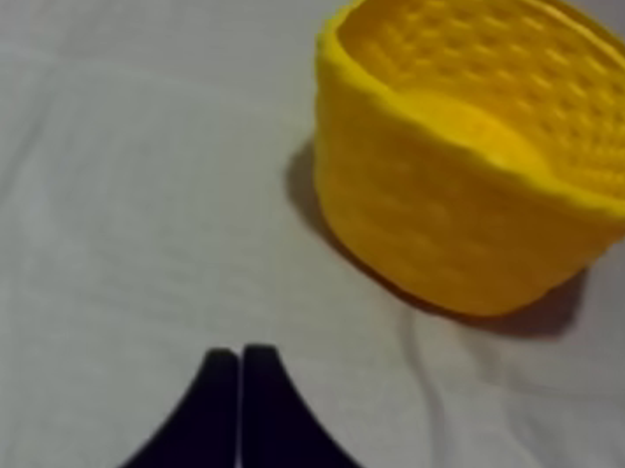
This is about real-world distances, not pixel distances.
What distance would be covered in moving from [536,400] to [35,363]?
0.761 ft

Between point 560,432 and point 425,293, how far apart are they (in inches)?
3.83

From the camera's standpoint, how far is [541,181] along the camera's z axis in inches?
10.37

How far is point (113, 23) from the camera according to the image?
443 millimetres

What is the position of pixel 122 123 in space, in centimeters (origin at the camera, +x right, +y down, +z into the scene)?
(-10.8, -6.3, 37.6)

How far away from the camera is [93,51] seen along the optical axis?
0.417 m

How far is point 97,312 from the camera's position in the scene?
0.949 feet

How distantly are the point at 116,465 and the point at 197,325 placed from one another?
78 millimetres

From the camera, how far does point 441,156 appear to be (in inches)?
10.69

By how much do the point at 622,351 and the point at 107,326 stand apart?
0.272 metres

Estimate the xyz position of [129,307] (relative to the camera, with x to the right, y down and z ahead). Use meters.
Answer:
(-0.082, 0.033, 0.297)

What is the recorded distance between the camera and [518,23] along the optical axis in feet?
1.396

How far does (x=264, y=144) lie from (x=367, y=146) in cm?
11.3

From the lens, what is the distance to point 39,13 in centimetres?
43.3

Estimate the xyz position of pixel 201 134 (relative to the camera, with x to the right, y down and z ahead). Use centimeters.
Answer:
(-6.4, -5.7, 38.6)

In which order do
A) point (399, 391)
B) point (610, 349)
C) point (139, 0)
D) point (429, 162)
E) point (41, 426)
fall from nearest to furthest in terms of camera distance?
point (41, 426) → point (429, 162) → point (399, 391) → point (610, 349) → point (139, 0)

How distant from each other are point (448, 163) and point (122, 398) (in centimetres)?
16.4

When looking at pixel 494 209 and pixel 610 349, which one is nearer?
pixel 494 209

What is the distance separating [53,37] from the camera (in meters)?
0.417

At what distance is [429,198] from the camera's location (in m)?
0.290

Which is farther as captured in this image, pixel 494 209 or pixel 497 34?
pixel 497 34

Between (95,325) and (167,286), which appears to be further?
(167,286)

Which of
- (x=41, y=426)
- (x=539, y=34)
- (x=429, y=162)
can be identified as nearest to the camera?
(x=41, y=426)
